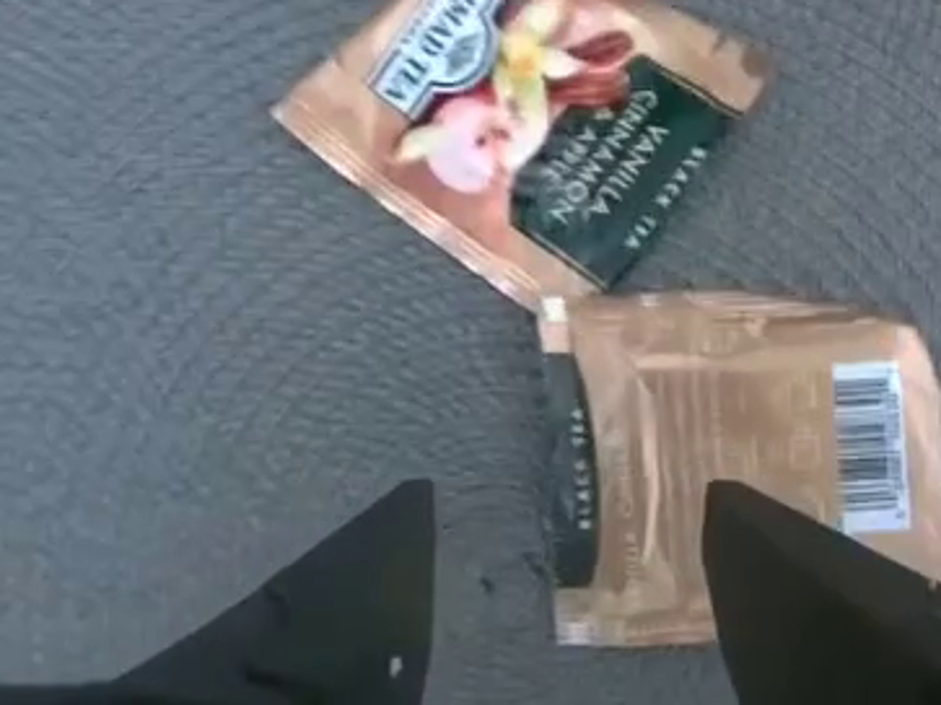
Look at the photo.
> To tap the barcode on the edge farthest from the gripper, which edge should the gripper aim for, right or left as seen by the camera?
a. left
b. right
b. right
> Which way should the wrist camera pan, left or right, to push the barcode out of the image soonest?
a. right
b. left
b. left
